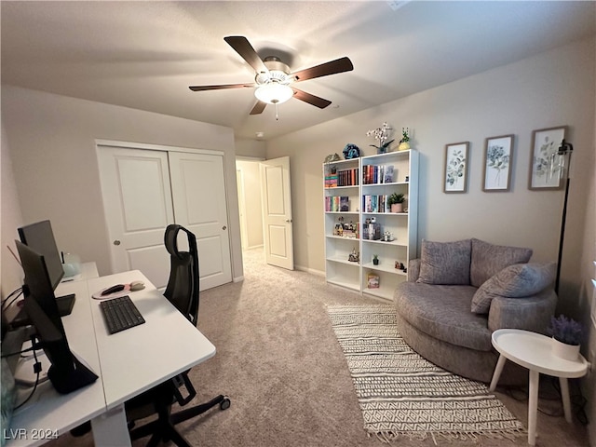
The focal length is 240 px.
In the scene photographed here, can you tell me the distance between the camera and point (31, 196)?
2.22 meters

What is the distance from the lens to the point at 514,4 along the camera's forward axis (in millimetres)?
1372

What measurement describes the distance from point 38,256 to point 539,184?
3182 mm

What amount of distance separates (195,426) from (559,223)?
10.1 feet

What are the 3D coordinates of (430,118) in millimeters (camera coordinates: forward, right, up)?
(2564, 1446, 1141)

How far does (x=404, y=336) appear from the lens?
6.81 ft

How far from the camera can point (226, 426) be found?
141 cm

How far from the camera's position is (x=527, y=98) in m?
2.02

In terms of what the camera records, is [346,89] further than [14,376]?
Yes

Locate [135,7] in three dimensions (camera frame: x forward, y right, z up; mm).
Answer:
(1300, -897, 1190)

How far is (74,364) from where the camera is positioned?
2.62ft

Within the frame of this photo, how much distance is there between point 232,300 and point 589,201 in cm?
352

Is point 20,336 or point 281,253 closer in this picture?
point 20,336

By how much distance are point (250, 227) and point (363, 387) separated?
481 centimetres

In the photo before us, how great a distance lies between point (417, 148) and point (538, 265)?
5.21ft

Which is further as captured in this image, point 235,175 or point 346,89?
point 235,175

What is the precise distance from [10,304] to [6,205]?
960 mm

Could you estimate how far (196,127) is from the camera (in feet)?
10.5

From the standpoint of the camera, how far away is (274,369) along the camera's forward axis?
1862 mm

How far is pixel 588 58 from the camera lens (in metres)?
1.75

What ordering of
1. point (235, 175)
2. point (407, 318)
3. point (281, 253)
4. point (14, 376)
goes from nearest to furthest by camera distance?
1. point (14, 376)
2. point (407, 318)
3. point (235, 175)
4. point (281, 253)

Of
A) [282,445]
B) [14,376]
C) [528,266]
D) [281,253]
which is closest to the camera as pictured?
[14,376]

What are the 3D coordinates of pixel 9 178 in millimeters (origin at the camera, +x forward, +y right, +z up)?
(1998, -2446, 383)
